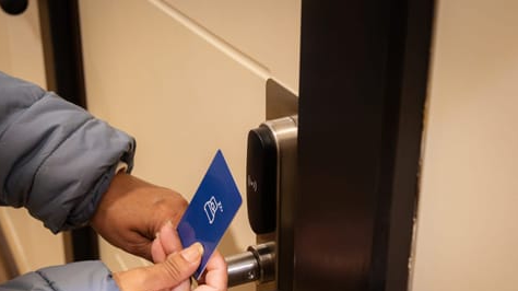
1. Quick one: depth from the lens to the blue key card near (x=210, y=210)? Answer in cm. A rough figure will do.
~83 cm.
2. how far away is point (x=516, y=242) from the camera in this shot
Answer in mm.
~641 mm.
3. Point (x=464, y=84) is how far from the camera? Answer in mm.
~641 mm.
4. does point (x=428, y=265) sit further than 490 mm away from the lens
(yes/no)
Yes.
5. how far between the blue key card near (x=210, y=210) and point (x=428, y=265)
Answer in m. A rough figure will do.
~0.19 m.
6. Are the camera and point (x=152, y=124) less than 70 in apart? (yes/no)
Yes.
